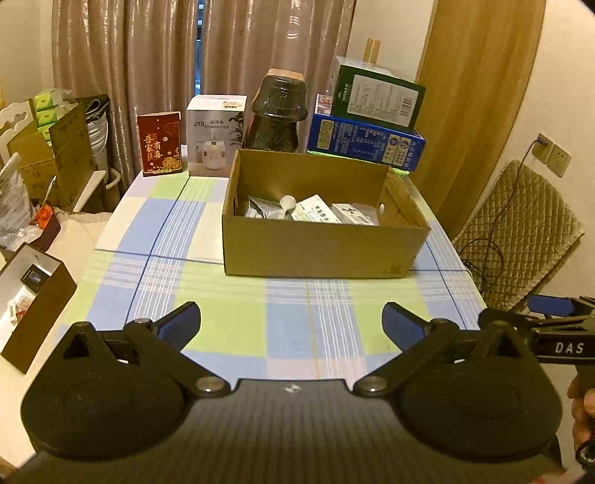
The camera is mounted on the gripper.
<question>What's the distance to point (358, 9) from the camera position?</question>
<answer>Point (358, 9) sits about 40.2in away.</answer>
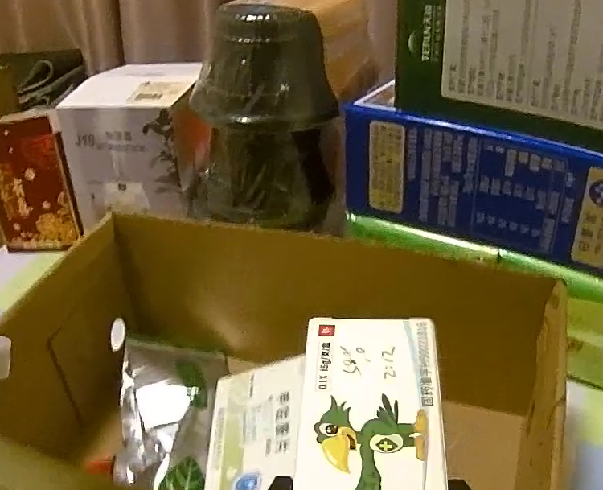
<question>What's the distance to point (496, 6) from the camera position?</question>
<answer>Point (496, 6) sits about 14.0in away.</answer>
